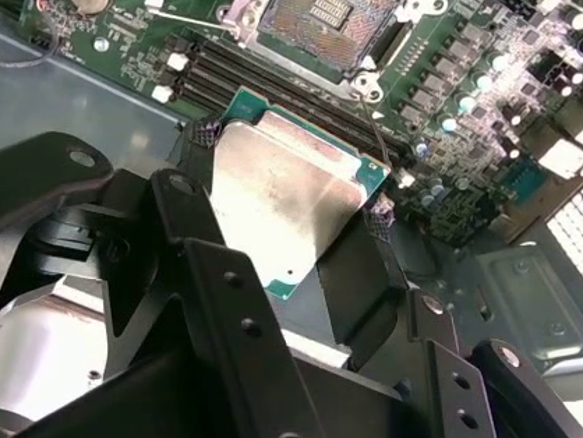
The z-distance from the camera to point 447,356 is 105 millimeters.
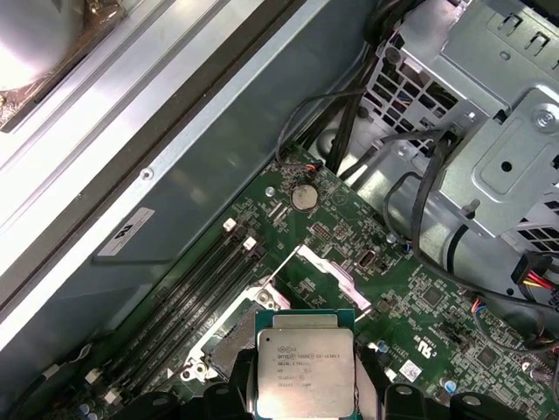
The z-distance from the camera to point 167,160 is 127 millimeters.
